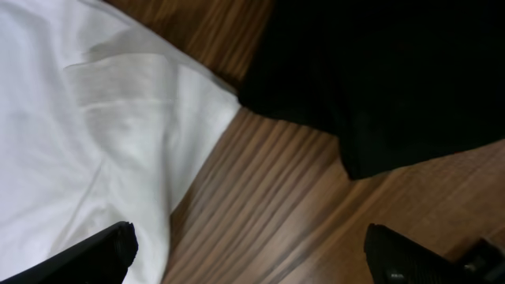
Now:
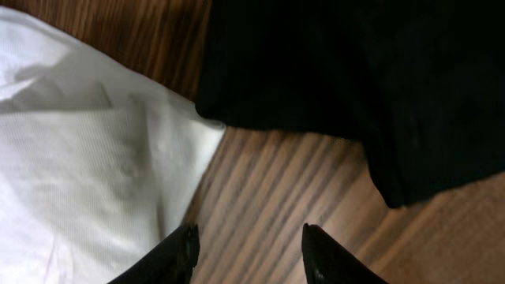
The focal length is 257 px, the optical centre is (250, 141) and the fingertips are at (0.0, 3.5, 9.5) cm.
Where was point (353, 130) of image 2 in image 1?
[332, 127]
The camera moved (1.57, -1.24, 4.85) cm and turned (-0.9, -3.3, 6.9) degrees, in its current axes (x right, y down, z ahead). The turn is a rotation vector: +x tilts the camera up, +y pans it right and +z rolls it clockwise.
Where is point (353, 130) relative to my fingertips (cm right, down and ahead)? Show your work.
Match in image 1: (332, 127)
Lens distortion: small
With the camera's turn undone = (332, 127) rotated by (0.9, 3.3, -6.9) degrees = (346, 112)
Disparity in y = 112 − 130 = -18 px
Pixels from centre = 112 − 141 = -29 px
Depth = (focal length × move down − pixels from centre × move ahead) ÷ disparity = (257 × (-1.24) − (-29) × 4.85) ÷ (-18) = (-318.68 − (-140.65)) ÷ (-18) = -178.03 ÷ (-18) = 9.9 cm
Right of the camera = (x − centre x) × depth ÷ focal length = (353 − 250) × 9.9 ÷ 257 = 4.0 cm
Down from the camera = (y − centre y) × depth ÷ focal length = (130 − 141) × 9.9 ÷ 257 = -0.4 cm
From the fingertips = (right, down, depth) − fingertips = (4.0, -0.4, 9.9) − (0.0, 3.5, 9.5) = (4.0, -3.9, 0.4) cm
Would the fingertips close on that exact spot? no
